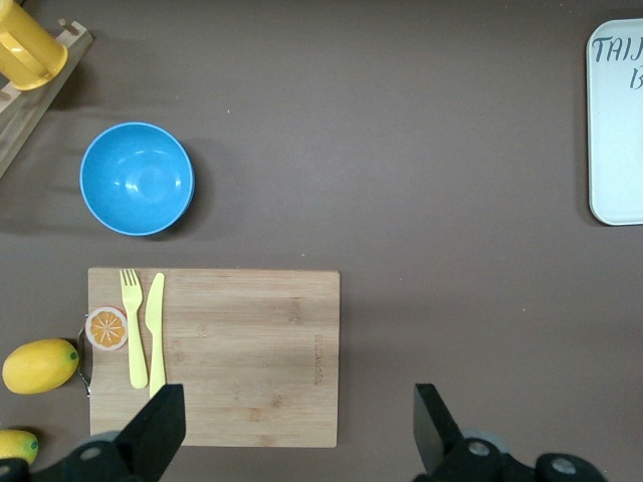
how wide the orange seen at column 105, row 325 is in inches?

2 inches.

What's the camera depth reading for the orange seen at column 105, row 325 in inches?

20 inches.

